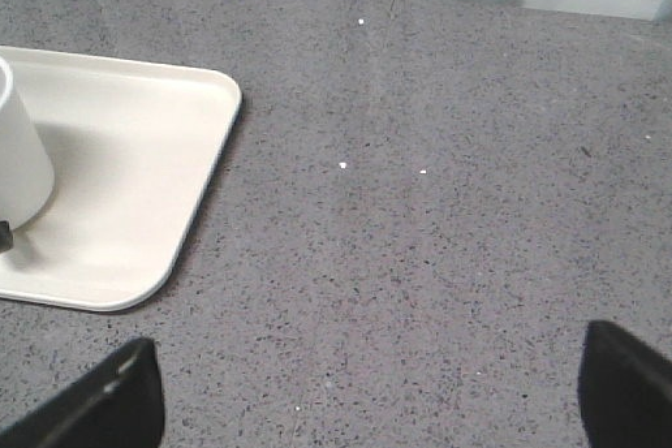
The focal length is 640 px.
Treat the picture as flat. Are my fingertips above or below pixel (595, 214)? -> Below.
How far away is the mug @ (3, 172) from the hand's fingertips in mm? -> 339 mm.
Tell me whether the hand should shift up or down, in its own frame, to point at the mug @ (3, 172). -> Down.
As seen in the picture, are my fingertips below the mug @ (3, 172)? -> Yes.
